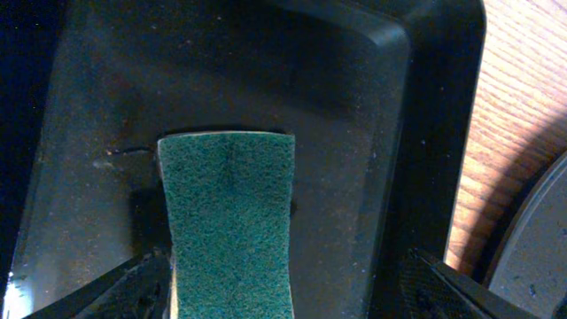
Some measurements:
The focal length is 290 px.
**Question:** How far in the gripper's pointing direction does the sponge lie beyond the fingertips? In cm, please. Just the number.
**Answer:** 3.2

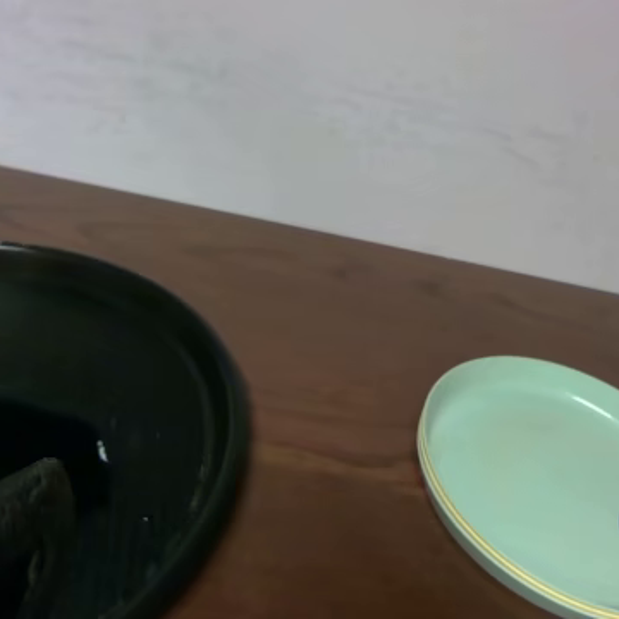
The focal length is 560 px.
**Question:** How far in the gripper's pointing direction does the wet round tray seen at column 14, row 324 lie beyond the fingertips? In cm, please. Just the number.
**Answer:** 26.3

